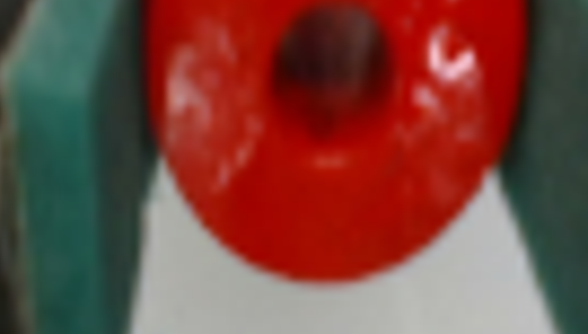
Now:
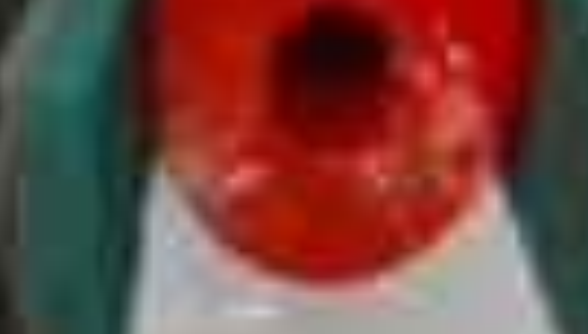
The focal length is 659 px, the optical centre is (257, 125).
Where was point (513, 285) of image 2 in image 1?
[528, 289]
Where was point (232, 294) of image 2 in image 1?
[262, 313]
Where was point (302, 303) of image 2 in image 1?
[330, 317]
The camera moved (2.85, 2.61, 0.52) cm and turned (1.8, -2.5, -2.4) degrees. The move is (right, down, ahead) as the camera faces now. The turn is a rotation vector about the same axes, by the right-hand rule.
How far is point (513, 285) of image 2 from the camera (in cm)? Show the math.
In image 1: (528, 289)
Lens distortion: too large to triangulate
Estimated depth ~ 36.5 cm
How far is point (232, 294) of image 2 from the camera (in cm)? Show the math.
In image 1: (262, 313)
Lens distortion: small
Corrected for the turn = (262, 313) rotated by (-1.8, 2.5, 2.4) degrees = (283, 336)
Parallax in x = 283 - 232 = 51 px
Pixels from centre = 283 - 257 = 26 px
Depth = (focal length * move right - pixels from centre * move ahead) / parallax = (659 * 2.85 - 26 * 0.52) / 51 = (1878.15 - 13.52) / 51 = 1864.63 / 51 = 36.6 cm
